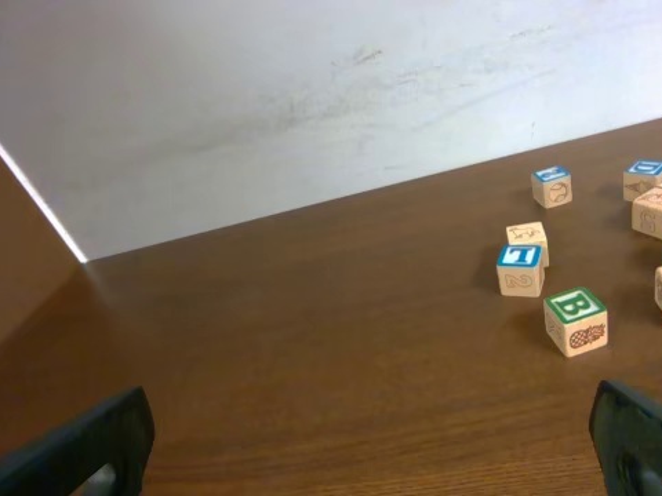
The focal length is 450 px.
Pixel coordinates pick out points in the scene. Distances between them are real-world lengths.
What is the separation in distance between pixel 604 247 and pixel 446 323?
158 millimetres

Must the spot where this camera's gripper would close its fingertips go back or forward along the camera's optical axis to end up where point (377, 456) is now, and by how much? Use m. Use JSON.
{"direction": "forward", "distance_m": 0.183}

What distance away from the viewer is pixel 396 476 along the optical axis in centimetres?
26.2

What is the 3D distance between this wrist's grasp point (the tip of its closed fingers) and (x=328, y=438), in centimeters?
22.7

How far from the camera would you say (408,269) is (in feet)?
1.437

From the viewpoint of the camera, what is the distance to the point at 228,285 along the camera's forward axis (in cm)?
52.9

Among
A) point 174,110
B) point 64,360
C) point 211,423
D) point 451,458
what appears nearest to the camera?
point 451,458

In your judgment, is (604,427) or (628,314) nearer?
(604,427)

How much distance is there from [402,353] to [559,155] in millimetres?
363

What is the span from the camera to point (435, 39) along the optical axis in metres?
0.523

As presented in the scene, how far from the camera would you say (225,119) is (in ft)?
1.996

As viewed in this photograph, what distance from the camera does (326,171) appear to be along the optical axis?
2.059 feet

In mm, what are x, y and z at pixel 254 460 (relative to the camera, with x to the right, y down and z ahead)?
(-51, 144, 308)

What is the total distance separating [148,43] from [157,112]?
8.4cm

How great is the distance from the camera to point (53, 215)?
71.9cm

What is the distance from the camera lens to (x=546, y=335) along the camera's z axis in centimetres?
30.9

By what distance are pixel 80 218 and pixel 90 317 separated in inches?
8.11

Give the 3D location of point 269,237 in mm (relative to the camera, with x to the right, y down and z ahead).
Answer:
(-80, -14, 609)

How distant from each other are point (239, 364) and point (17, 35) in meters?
0.515

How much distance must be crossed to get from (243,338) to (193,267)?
20.5 cm

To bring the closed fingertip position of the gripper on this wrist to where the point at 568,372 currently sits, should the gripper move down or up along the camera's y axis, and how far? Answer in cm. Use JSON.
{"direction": "down", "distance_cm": 4.8}

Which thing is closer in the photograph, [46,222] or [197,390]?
[197,390]

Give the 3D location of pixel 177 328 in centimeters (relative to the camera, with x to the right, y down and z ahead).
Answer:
(-16.0, 8.5, 48.9)

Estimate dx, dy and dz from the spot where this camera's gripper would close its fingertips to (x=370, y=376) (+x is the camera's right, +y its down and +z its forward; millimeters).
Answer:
(22, 63, 242)

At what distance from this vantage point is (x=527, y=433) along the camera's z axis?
25.4cm

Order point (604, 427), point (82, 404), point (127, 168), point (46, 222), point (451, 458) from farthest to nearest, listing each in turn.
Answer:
point (46, 222)
point (127, 168)
point (82, 404)
point (451, 458)
point (604, 427)

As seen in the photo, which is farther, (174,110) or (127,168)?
(127,168)
